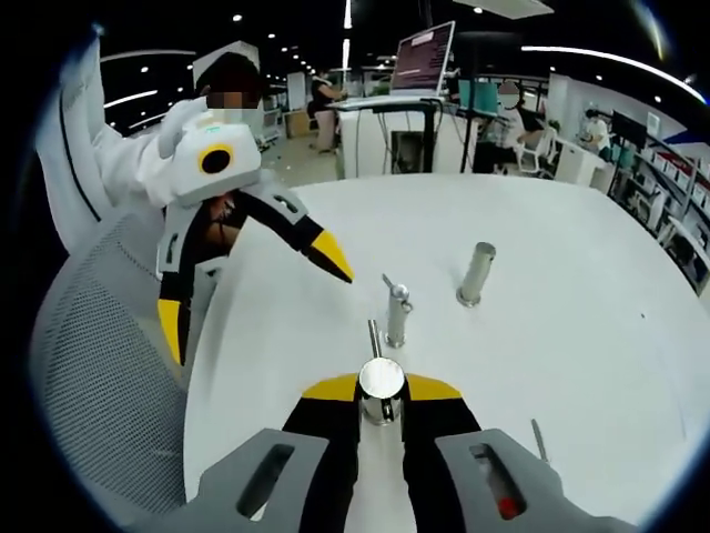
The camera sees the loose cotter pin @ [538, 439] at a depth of eleven centimetres.
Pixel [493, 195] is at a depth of forty-one centimetres.
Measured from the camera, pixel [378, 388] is ten centimetres away.
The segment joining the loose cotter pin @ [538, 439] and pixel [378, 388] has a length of fifteen centimetres.
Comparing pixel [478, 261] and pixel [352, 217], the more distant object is pixel [352, 217].
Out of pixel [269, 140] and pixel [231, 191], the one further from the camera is pixel [269, 140].
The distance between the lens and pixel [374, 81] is three hundred sixty centimetres.
